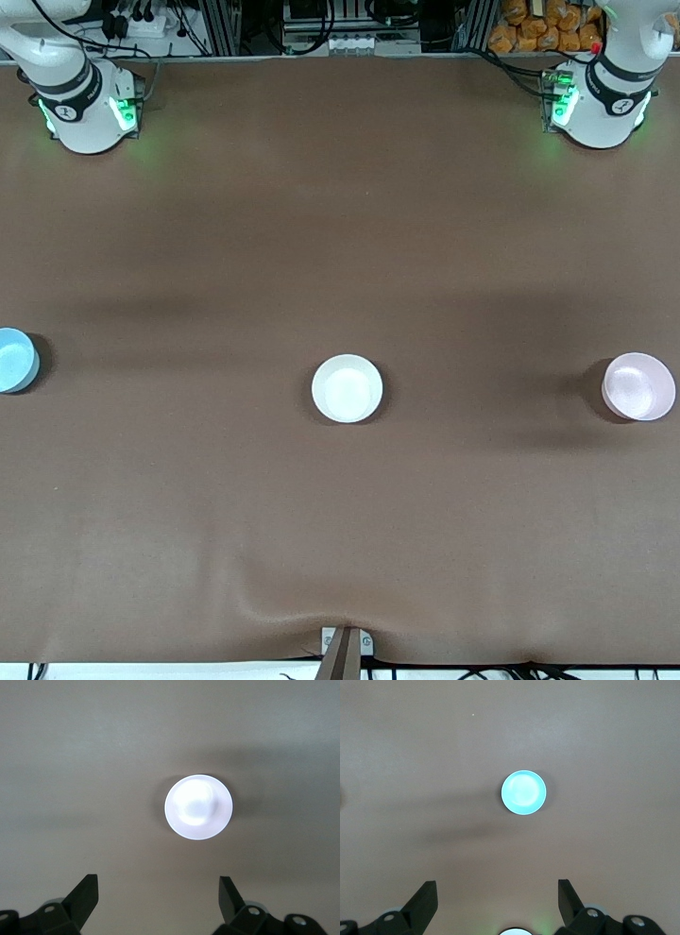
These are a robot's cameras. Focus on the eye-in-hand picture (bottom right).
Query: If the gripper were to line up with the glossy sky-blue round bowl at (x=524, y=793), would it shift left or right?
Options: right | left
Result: right
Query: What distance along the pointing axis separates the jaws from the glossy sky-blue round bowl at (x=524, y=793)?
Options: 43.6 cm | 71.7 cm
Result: 43.6 cm
